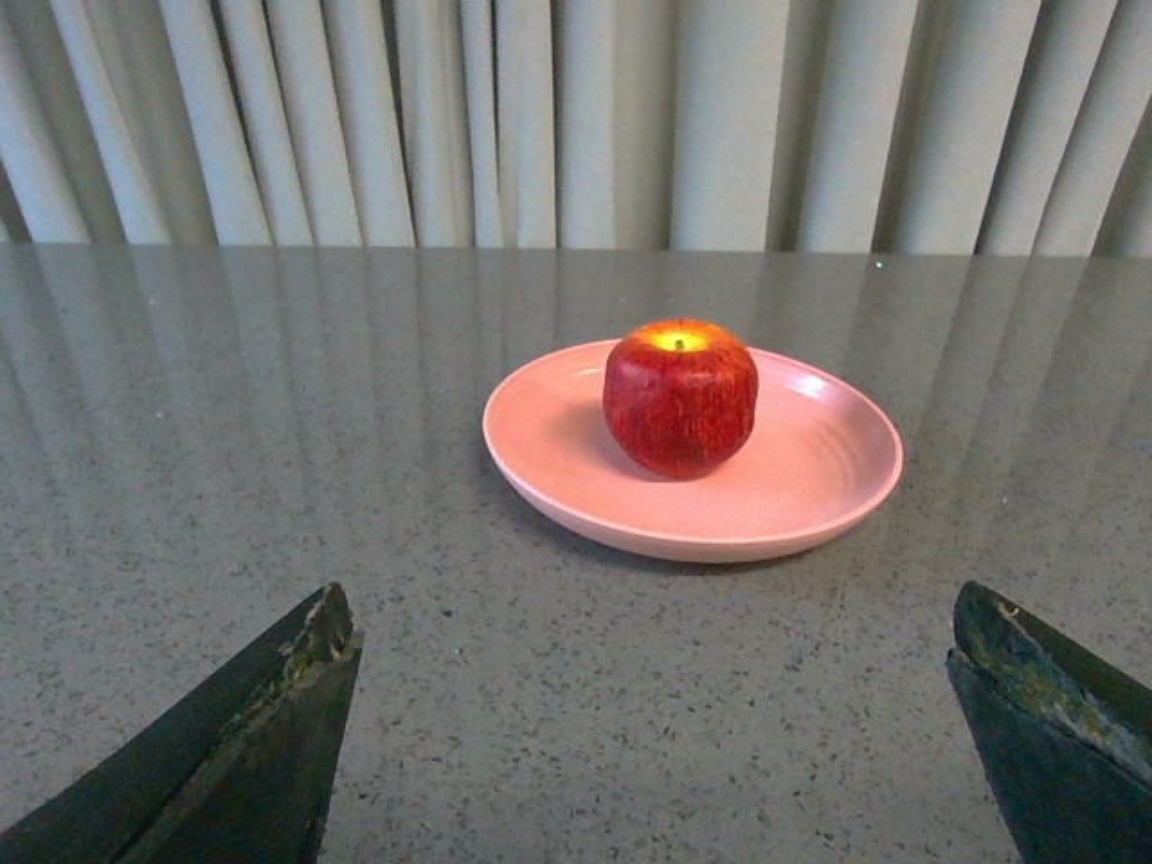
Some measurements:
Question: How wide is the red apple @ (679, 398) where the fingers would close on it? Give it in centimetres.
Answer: 6.7 centimetres

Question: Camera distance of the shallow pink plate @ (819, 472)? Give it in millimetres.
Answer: 345 millimetres

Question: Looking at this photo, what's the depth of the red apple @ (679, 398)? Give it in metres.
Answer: 0.303 metres

